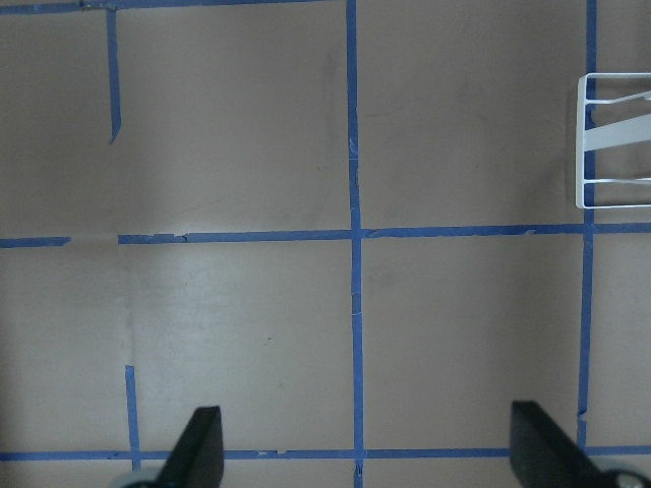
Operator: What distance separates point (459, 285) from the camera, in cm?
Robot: 49.4 cm
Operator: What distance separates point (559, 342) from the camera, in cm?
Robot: 49.7 cm
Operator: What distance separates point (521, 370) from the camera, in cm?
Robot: 50.1 cm
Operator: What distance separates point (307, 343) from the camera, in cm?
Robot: 50.4 cm
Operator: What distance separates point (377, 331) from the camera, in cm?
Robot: 50.1 cm
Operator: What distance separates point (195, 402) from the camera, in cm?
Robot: 51.4 cm
